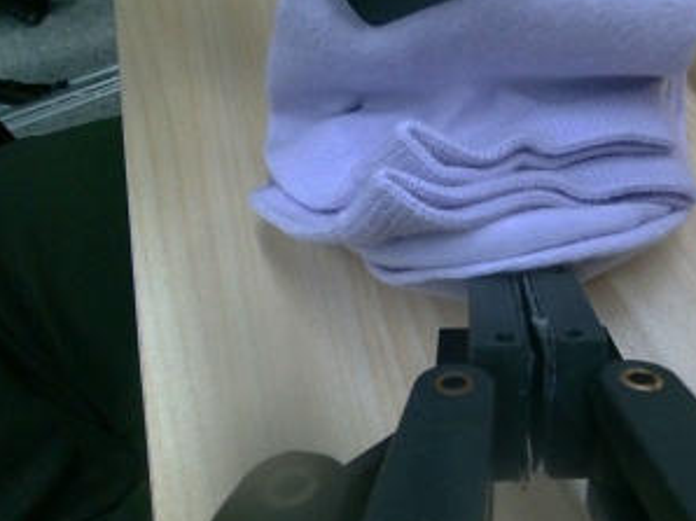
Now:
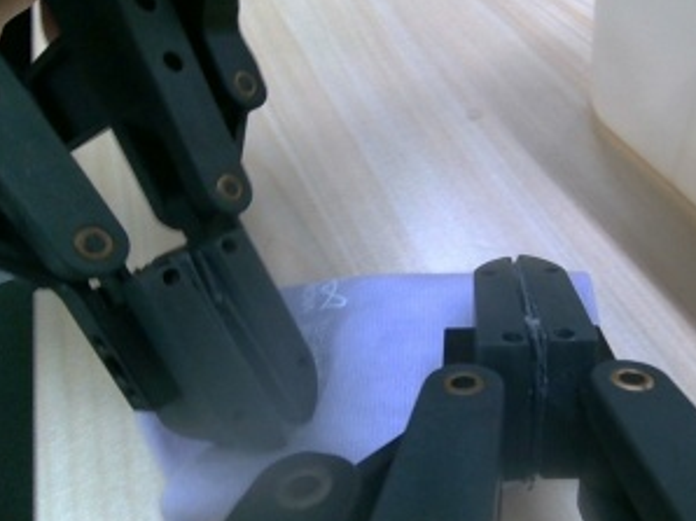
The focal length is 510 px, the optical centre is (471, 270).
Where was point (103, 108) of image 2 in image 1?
out of view
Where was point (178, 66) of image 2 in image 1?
out of view
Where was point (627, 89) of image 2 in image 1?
out of view
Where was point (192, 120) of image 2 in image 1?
out of view
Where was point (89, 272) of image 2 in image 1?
moved
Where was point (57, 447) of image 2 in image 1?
[146, 194]
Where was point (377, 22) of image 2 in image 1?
out of view
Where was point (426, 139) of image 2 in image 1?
out of view
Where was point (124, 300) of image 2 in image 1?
moved
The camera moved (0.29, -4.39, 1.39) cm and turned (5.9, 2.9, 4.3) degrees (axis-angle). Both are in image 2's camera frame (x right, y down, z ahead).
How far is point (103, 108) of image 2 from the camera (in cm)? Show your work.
Same point in image 1: out of view, so can't triangulate
Depth ≈ 9.6 cm
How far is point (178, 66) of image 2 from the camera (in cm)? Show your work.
Same point in image 1: out of view, so can't triangulate
Depth ≈ 9.0 cm
